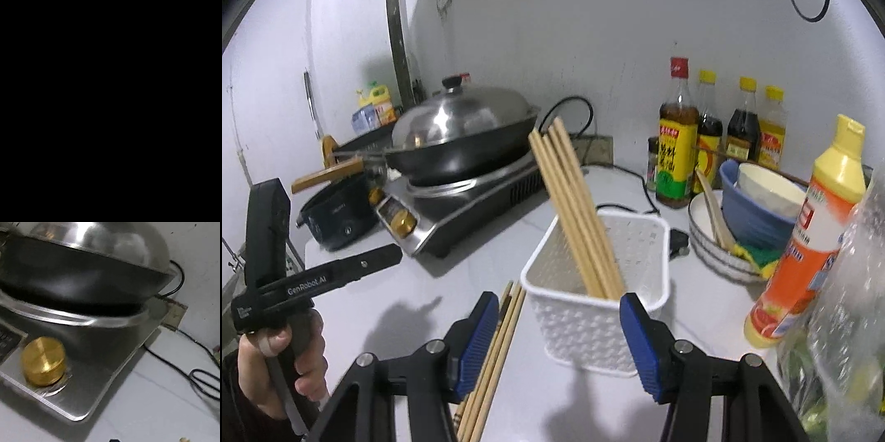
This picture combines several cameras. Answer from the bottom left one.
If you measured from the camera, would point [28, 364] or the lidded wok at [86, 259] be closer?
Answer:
point [28, 364]
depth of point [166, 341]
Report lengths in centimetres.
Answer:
52.5 cm
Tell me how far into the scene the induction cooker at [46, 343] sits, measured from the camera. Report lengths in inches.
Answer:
7.7 in
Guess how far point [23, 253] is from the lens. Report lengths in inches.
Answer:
8.8 in
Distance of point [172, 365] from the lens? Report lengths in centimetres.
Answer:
41.7 cm
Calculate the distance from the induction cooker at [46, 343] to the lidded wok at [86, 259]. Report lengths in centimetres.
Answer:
9.3 cm
